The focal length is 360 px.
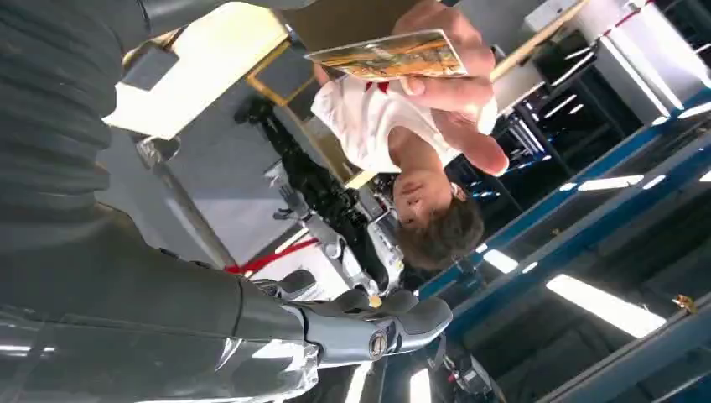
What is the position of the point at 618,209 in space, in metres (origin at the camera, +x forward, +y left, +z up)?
(3.311, -2.419, -0.049)

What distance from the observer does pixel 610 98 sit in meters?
5.136

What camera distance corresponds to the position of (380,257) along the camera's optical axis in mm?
1939

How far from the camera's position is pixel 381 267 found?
1.921m

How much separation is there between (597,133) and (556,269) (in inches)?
112.77

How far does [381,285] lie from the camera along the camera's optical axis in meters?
1.915

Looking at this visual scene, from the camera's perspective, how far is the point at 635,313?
7.431 ft

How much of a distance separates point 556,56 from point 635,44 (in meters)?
3.479

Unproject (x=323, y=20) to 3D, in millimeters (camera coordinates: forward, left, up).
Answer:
(300, 27, 152)

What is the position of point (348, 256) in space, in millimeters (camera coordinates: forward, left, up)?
(1834, 36, -263)

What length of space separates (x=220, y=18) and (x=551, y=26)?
240.2 centimetres

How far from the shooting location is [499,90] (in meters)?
2.605

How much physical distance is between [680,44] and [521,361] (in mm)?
4577

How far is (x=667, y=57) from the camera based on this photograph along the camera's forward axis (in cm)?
465.1

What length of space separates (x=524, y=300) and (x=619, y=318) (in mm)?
1397

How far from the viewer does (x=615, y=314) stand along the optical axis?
238.3cm

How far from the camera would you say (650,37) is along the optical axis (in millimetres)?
4719
